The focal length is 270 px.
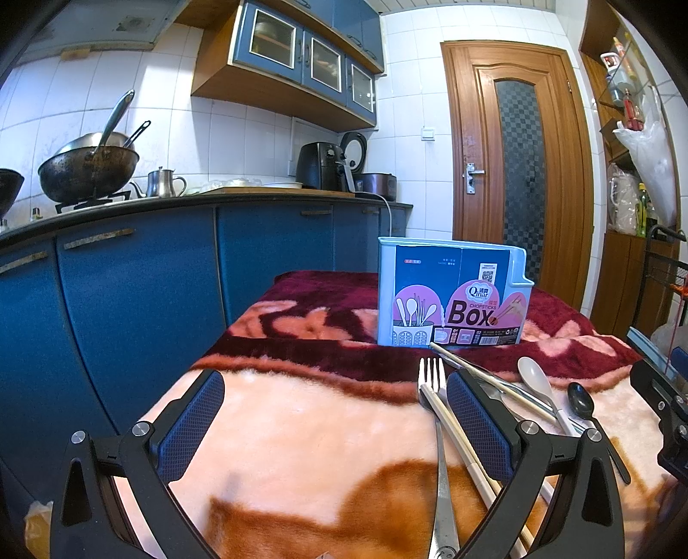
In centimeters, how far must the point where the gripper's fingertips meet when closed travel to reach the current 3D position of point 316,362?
12.3

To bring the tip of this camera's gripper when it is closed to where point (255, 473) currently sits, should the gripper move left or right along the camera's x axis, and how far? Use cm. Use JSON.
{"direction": "left", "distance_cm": 4.9}

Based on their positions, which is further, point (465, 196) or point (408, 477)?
point (465, 196)

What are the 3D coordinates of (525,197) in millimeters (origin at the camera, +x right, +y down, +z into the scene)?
(1017, -527, 1105)

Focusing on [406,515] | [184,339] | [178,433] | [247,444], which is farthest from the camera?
[184,339]

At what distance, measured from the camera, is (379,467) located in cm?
13.4

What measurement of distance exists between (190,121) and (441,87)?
1.40m

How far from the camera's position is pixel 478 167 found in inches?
47.19

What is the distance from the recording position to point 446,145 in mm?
1281

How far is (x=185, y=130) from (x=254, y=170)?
429mm

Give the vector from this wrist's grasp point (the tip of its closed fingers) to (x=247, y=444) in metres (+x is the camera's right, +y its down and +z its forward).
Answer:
(-0.060, 0.065, 0.018)

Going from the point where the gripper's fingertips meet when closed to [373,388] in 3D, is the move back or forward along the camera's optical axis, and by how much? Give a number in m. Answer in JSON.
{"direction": "forward", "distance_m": 0.076}

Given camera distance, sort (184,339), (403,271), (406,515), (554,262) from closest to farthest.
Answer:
(406,515)
(403,271)
(184,339)
(554,262)

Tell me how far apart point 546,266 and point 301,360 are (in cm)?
149.5

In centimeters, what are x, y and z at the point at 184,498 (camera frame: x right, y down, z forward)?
(-8.8, 11.7, 9.9)

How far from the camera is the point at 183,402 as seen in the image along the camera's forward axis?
79mm

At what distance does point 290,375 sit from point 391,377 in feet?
0.29

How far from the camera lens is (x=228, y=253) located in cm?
60.5

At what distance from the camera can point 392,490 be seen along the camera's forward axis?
0.12 meters

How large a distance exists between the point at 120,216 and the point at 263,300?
33.9 cm

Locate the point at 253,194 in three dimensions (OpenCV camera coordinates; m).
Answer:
(-0.210, -0.246, 0.599)

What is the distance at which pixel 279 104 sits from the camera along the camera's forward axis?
1062 mm

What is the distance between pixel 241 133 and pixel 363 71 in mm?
894

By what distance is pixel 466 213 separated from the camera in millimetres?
1318

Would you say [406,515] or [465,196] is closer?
[406,515]

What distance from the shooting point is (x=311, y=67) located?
897 millimetres
